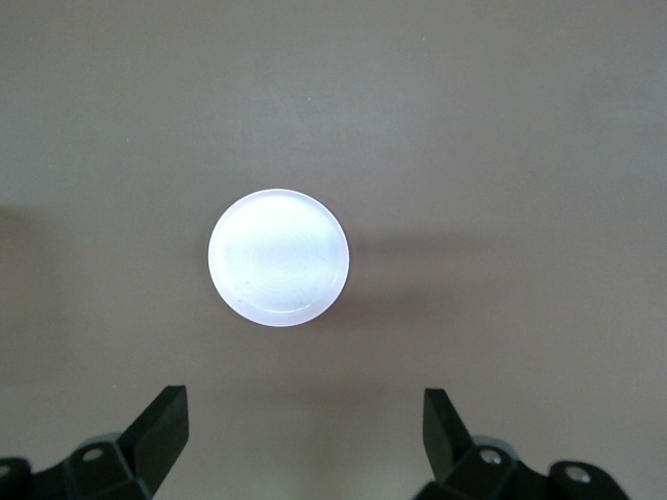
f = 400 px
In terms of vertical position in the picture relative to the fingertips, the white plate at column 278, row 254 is further up.
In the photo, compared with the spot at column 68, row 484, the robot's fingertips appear higher.
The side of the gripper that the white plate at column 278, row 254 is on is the left.
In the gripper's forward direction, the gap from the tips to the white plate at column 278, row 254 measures 386 mm.
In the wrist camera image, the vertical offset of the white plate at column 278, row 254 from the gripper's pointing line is 11 mm up.
